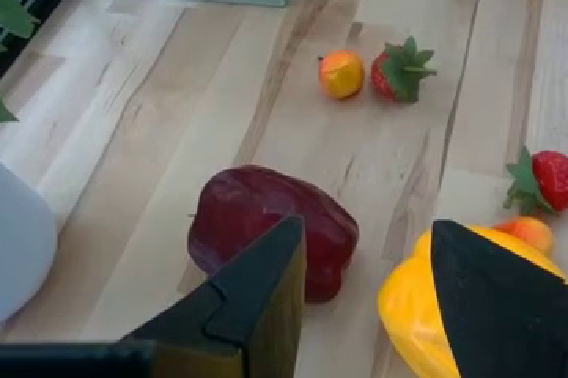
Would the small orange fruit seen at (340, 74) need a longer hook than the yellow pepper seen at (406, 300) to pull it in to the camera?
Yes
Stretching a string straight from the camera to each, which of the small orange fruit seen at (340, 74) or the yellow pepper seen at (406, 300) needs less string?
The yellow pepper
